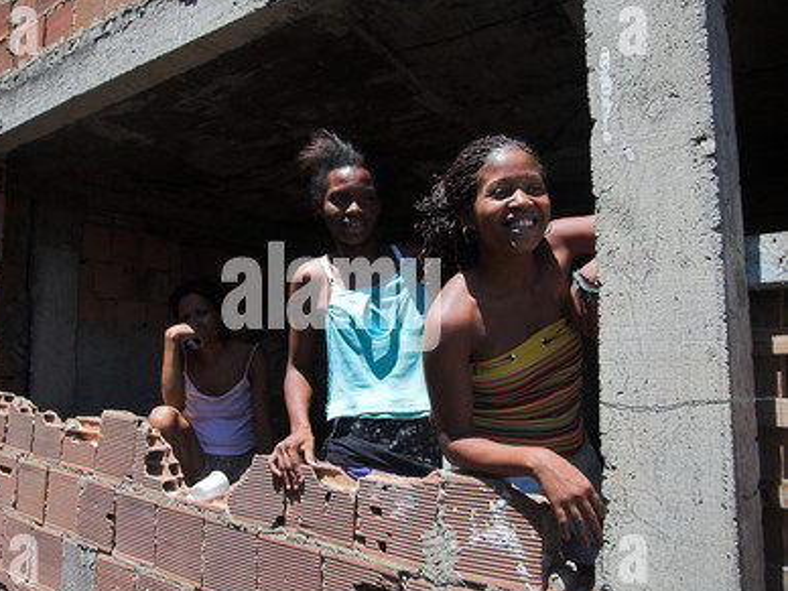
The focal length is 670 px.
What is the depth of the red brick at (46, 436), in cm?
366.8
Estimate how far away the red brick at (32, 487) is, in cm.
372.2
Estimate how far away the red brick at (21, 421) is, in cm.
390.2
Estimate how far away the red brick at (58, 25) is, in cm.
375.6
